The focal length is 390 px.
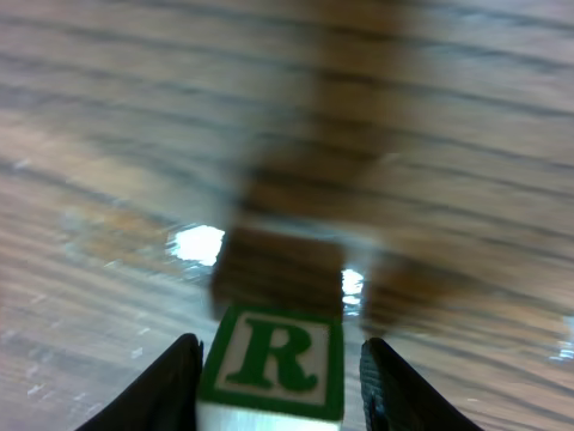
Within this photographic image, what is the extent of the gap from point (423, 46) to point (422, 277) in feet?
0.165

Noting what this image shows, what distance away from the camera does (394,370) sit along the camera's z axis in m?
0.076

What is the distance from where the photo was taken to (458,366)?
0.102 meters

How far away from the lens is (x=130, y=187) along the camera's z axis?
3.51 inches

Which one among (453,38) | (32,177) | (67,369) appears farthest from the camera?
(67,369)

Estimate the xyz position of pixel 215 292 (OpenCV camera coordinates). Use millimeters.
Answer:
(-18, 20, 101)

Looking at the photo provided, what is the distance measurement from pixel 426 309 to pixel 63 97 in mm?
95

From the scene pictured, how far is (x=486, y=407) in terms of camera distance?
0.108 meters

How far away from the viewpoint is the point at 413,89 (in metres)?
0.071

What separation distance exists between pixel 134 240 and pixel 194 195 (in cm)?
2.1

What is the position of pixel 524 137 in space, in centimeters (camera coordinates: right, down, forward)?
(4.5, -1.5, 7.3)

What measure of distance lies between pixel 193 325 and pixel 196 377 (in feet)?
0.069

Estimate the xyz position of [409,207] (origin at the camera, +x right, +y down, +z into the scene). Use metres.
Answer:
(0.026, -0.002, 0.083)

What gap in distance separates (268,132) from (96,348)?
8.7cm

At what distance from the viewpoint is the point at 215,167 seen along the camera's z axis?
0.084m

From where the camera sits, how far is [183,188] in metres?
0.088

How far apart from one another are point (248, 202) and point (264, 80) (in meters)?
0.027

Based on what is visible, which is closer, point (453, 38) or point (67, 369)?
point (453, 38)

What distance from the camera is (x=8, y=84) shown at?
0.081 metres

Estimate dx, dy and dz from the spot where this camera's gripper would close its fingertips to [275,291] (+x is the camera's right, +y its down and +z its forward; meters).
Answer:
(-0.004, -0.015, 0.003)

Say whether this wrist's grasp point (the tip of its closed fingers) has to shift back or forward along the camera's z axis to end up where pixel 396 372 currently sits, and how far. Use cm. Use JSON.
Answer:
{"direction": "back", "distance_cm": 2.0}

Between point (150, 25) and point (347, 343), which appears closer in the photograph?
point (150, 25)

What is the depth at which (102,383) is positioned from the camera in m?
0.125

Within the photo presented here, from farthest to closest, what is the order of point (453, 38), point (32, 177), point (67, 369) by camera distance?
point (67, 369), point (32, 177), point (453, 38)

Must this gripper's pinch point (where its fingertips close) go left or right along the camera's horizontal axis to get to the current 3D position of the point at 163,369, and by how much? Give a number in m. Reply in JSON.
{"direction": "left", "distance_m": 0.025}

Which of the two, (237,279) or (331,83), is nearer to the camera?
(331,83)

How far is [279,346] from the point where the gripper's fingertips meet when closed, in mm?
12
